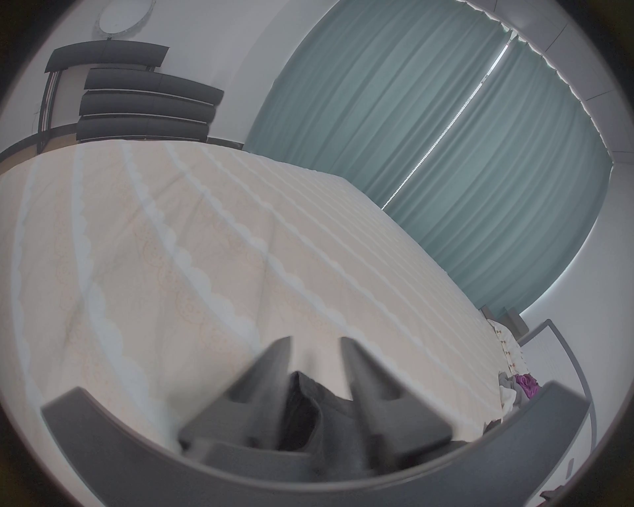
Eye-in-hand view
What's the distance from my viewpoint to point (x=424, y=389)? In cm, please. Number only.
15.7
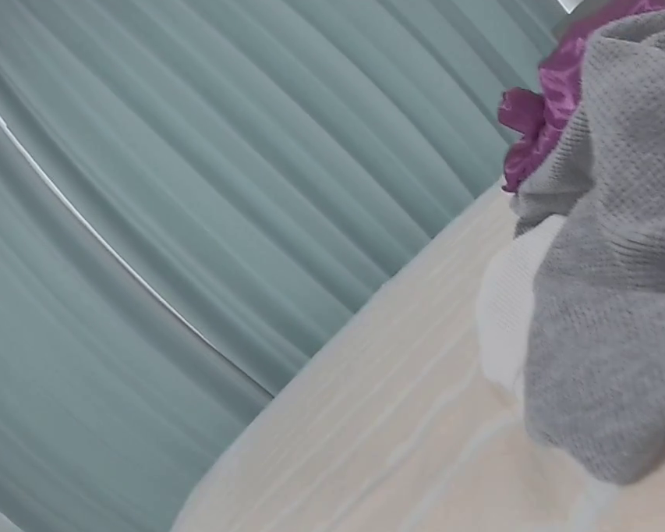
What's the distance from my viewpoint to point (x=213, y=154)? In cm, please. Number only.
140.0
